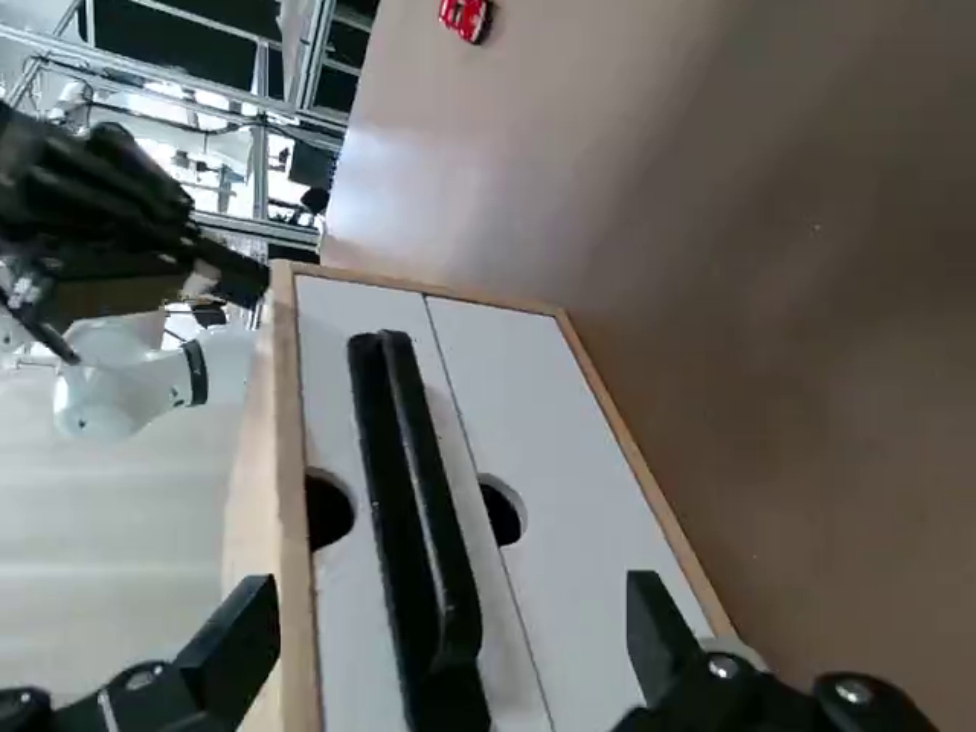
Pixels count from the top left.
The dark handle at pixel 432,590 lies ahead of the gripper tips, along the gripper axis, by 0.051 meters.
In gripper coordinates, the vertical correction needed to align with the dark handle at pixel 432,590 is 0.031 meters down.
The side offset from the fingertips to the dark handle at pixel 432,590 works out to 0.012 meters left.
